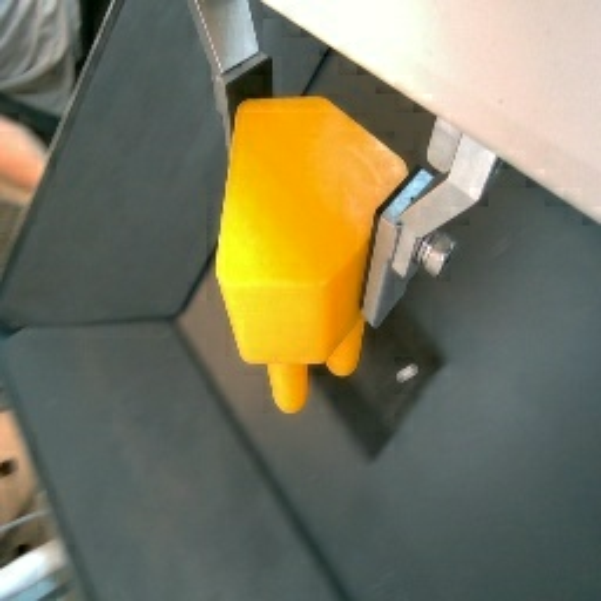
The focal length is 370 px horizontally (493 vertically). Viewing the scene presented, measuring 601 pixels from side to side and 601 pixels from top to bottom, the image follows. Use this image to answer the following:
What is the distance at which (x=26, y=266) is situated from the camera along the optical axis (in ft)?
1.559

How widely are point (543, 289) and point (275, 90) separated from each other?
0.336m

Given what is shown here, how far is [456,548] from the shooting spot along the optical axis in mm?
368

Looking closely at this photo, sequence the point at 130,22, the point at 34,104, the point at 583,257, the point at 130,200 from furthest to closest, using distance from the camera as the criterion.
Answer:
the point at 34,104 → the point at 130,200 → the point at 130,22 → the point at 583,257

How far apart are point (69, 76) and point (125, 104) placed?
0.607 metres

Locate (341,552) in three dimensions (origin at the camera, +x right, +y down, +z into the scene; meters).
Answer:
(0.055, 0.218, 0.418)

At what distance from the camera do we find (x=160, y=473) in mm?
439

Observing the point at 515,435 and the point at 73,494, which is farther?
the point at 73,494

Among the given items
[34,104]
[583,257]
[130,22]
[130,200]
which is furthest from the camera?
[34,104]

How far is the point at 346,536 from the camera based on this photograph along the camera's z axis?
417 mm

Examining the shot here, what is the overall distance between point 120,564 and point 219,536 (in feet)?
0.347

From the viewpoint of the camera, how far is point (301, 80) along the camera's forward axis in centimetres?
45.0

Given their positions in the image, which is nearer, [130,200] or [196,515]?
[196,515]

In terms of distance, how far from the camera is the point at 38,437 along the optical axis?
437 millimetres

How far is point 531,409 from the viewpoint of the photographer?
0.346 m

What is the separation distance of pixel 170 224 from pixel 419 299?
0.320 m

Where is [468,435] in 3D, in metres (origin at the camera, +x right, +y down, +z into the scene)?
(0.177, 0.102, 0.368)

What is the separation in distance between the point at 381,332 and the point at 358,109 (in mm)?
199

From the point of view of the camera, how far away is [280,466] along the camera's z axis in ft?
1.493

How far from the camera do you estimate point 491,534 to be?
35.5 centimetres

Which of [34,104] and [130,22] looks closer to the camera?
[130,22]

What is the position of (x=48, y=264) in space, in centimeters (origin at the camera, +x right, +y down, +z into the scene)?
(-32.3, -3.6, 47.8)

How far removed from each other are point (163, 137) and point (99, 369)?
0.244 meters
